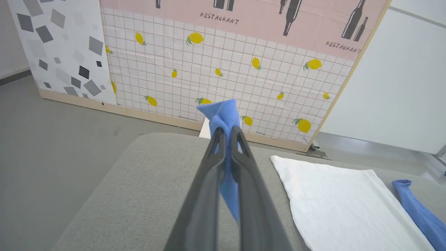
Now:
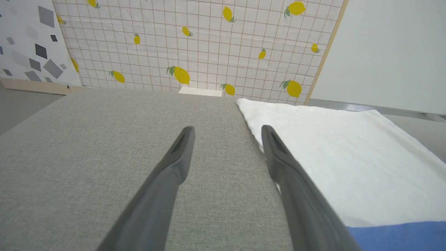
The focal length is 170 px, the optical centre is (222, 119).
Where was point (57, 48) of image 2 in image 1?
[100, 72]
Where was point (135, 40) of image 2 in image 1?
[172, 74]
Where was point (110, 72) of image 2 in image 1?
[144, 96]
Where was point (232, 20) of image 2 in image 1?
[258, 68]
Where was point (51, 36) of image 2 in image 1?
[97, 62]
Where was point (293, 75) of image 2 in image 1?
[305, 115]
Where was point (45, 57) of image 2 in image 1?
[87, 77]
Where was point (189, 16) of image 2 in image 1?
[222, 61]
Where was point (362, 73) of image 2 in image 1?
[364, 114]
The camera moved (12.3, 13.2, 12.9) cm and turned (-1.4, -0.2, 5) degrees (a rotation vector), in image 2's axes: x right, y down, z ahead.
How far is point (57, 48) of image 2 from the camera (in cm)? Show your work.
Match in image 1: (100, 72)
Lens distortion: too large to triangulate
Estimated depth ≈ 83.7 cm
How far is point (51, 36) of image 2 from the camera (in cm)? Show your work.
Match in image 1: (97, 62)
Lens distortion: too large to triangulate
Estimated depth ≈ 79.9 cm
